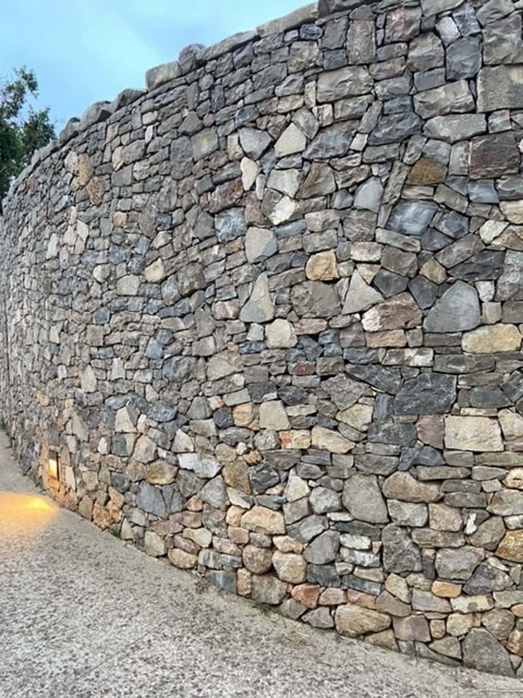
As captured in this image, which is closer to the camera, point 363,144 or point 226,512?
point 363,144

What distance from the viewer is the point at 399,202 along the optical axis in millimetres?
2664

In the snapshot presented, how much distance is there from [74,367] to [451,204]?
331cm

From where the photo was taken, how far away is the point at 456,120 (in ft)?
8.33

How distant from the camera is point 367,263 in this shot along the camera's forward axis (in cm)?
275

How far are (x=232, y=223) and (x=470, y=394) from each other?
168 centimetres

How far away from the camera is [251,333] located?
10.3ft

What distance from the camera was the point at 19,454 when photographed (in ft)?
19.9

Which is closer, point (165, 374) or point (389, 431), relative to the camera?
point (389, 431)

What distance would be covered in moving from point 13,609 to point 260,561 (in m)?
1.45

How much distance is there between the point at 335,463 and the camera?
2832 millimetres

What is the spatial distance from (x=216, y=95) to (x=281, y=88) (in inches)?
19.9

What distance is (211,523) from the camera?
331 centimetres

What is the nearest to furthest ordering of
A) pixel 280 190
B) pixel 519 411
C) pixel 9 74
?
pixel 519 411 → pixel 280 190 → pixel 9 74

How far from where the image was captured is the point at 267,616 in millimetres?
2969

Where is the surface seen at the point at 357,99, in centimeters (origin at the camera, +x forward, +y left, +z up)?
(273, -50, 129)

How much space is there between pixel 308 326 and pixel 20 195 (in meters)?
4.23

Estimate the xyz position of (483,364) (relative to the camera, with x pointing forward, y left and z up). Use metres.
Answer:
(2.52, -1.06, -0.08)

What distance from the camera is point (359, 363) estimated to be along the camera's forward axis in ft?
9.11

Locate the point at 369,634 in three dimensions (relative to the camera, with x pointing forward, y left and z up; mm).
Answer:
(2734, -561, -1479)

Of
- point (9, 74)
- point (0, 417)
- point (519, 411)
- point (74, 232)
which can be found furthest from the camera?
point (9, 74)

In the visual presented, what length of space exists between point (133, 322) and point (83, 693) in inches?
90.4
